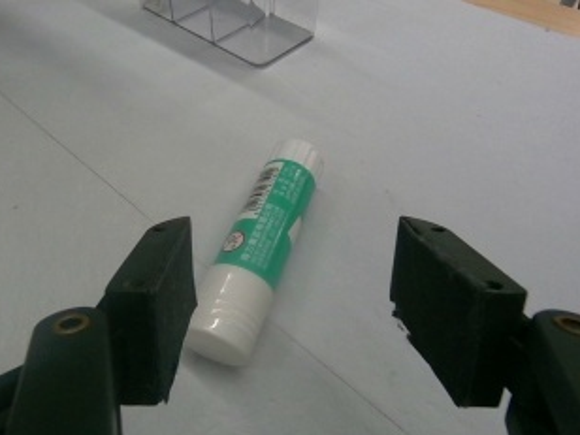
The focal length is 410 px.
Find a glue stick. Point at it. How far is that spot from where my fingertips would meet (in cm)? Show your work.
Where the fingertips would meet: at (289, 249), depth ≈ 11.2 cm
Glue stick: at (236, 287), depth ≈ 13.7 cm
Ahead = object depth - fingertip depth = 13.7 - 11.2 = 2.5 cm
Right of the fingertips ≈ -1.6 cm
Down from the fingertips ≈ 1.4 cm
Distance = √(ahead² + right² + down²) = √(2.5² + (-1.6)² + 1.4²) = 3.3 cm
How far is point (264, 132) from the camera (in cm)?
22.1
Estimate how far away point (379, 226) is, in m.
0.184
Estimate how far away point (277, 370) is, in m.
0.146
